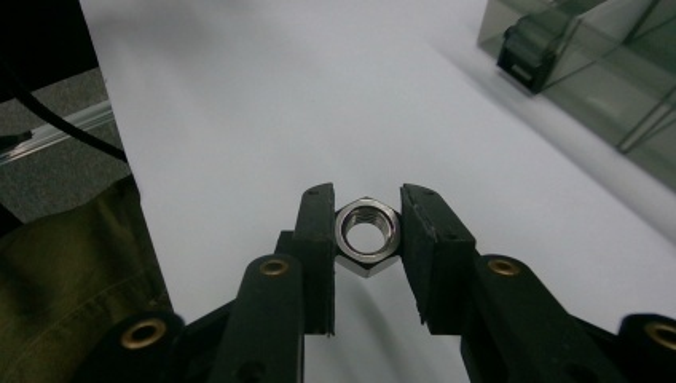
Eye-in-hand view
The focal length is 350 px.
From the camera, how far is the spot at pixel 546,59? 16.0 centimeters
Find the depth of the spot at pixel 555,272. 13.4 centimeters
In terms of distance from the camera, does the spot at pixel 47,147 exceed the spot at pixel 326,99? yes
